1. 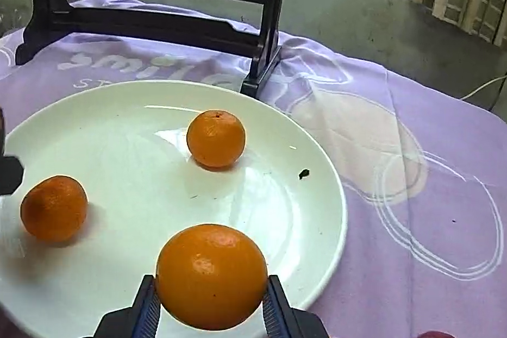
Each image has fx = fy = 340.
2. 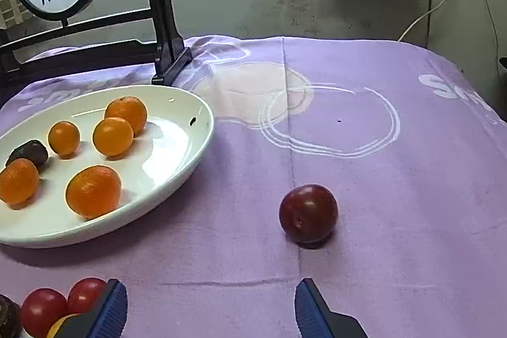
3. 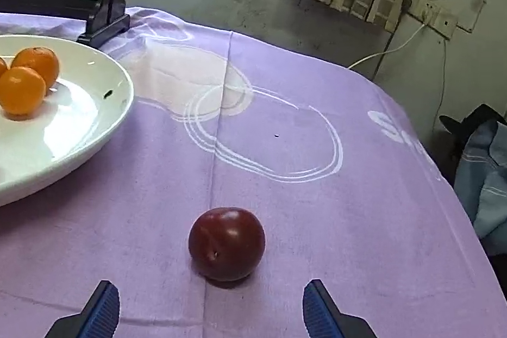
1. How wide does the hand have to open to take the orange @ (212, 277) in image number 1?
I'd put it at 3.8 cm.
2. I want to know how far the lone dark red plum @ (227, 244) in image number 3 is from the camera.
That's 15.7 cm.
